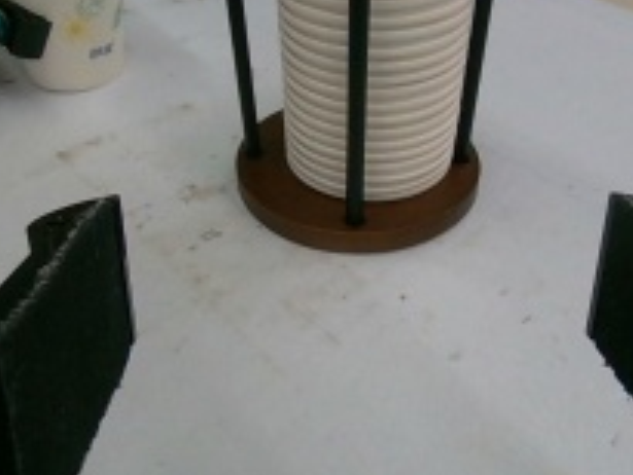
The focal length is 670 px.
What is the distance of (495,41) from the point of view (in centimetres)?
41.7

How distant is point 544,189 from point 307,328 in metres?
0.13

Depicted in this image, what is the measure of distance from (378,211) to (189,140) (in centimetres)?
11.3

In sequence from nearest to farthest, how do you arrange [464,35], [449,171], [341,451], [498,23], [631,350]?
[631,350]
[341,451]
[464,35]
[449,171]
[498,23]

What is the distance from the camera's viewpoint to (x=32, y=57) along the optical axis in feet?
1.13

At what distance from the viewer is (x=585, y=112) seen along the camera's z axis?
13.77 inches

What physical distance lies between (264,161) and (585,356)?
15.2 centimetres

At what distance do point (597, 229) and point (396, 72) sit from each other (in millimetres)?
110

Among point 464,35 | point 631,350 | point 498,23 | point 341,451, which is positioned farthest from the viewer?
point 498,23

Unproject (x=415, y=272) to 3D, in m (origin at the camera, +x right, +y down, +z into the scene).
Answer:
(0.038, 0.014, 0.258)

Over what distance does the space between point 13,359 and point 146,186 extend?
0.786ft

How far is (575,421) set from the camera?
206 mm

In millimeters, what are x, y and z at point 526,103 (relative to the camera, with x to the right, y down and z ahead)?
(110, -70, 358)

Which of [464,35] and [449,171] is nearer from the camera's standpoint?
[464,35]

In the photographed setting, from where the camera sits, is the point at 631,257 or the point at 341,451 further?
the point at 341,451

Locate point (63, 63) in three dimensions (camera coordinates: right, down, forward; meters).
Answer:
(-0.134, -0.092, 0.359)

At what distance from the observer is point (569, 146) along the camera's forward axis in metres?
0.33

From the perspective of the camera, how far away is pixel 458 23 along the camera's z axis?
0.789ft

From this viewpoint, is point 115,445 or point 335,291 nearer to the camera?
point 115,445

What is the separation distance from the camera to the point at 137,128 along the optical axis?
341 mm

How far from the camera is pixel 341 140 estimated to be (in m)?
0.26

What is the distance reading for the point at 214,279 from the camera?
256mm

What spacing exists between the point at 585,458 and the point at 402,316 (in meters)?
0.07
